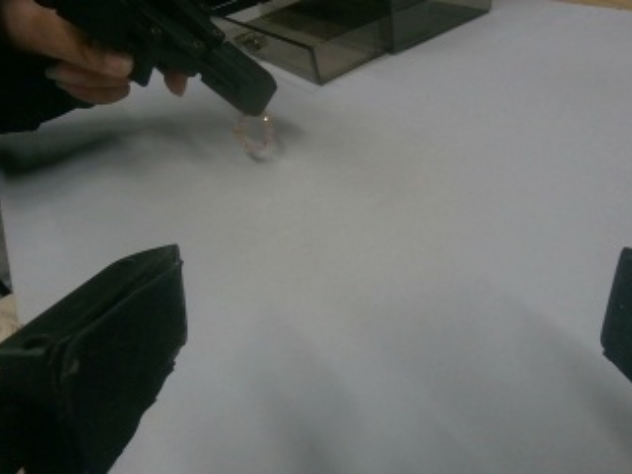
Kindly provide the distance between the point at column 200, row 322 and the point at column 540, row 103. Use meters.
I get 0.244 m.
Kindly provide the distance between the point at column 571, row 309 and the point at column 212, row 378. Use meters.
I get 0.139 m.
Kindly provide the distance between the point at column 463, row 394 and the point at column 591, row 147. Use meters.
I get 0.167 m.
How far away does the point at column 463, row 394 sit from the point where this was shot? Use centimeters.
The depth is 14.0 cm.
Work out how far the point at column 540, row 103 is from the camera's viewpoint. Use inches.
It's roughly 10.5 in from the lens.
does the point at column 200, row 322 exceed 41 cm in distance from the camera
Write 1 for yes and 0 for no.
0
